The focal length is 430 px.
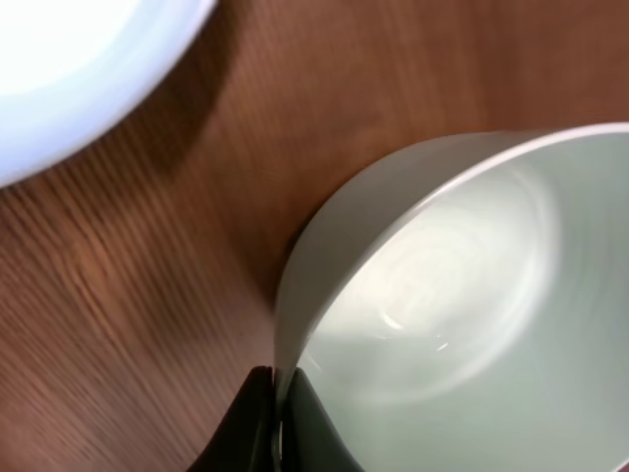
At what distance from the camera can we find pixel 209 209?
0.396 feet

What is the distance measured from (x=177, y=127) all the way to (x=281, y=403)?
7.3 cm

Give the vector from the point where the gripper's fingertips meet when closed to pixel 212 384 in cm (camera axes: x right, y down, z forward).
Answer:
(-2.7, 1.8, 5.1)

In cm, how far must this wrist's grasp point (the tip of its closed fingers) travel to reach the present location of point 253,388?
1.6

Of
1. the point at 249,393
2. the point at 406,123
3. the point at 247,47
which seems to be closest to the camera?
the point at 249,393

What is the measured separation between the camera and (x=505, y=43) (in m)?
0.130

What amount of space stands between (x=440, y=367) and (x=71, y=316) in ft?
0.376

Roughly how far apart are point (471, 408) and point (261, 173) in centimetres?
9.6

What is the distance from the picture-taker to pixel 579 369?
12.6 centimetres

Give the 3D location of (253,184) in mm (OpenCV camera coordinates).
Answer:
(-18, -15, 122)

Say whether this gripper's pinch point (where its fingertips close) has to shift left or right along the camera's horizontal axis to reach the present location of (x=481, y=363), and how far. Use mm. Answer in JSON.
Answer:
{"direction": "right", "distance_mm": 61}

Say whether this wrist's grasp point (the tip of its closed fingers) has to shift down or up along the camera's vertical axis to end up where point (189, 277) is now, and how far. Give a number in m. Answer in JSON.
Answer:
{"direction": "up", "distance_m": 0.021}

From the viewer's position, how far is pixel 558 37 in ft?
0.444

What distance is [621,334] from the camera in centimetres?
12.1

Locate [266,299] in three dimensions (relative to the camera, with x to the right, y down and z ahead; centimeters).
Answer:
(-1.6, 2.1, 13.9)

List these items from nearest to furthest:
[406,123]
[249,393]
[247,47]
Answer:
[249,393], [247,47], [406,123]

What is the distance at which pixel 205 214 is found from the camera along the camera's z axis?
121 millimetres

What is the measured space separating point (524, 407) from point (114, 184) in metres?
0.134

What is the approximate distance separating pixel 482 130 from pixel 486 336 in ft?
0.214

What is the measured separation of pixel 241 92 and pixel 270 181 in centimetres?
2.6

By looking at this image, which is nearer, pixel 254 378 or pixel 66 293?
pixel 254 378

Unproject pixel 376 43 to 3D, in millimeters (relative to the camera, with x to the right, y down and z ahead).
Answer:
(17, -53, 118)

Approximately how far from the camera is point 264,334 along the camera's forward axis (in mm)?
144

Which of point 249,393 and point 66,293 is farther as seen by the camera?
point 66,293

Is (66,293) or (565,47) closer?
(66,293)

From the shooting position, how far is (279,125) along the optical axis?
118 millimetres

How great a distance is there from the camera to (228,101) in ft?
0.365
